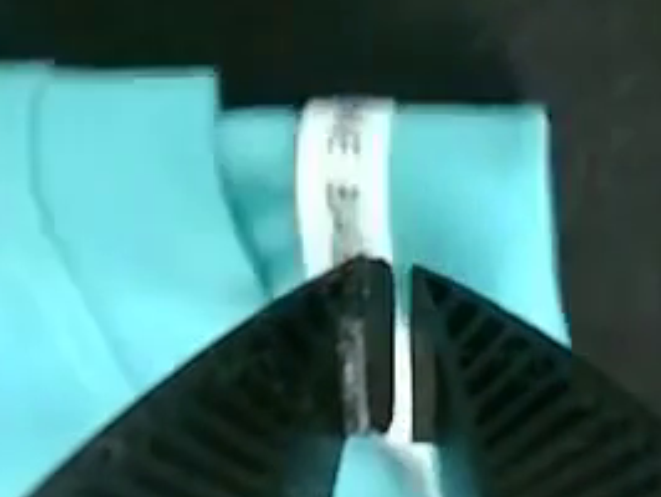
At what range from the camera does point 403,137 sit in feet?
0.467

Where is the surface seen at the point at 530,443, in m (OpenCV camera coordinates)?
(0.018, 0.018, 0.102)

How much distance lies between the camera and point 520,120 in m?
0.140

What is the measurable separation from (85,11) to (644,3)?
0.230 feet

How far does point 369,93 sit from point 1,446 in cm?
6.4

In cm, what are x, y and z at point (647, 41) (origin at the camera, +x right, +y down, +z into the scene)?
(3.9, -2.6, 13.5)

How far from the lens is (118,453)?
0.341ft

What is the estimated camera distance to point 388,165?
0.143 meters

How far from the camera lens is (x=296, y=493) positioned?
0.346 ft

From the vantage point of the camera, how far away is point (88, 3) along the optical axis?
0.144 metres

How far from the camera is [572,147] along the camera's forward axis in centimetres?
14.0

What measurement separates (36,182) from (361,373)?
0.048 meters

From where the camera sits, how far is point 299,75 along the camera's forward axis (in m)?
0.143

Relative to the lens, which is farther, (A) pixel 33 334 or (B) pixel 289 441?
(A) pixel 33 334

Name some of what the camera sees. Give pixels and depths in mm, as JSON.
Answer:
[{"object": "small white tag", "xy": [341, 175], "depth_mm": 144}]
